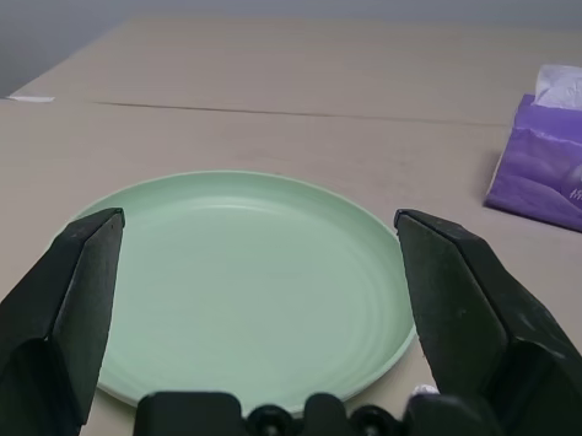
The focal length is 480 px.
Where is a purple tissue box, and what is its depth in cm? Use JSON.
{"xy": [558, 173], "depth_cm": 30.9}
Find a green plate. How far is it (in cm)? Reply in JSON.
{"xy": [263, 292], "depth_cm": 25.7}
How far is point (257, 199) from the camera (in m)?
0.328
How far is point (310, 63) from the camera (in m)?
0.704
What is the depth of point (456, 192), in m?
0.367
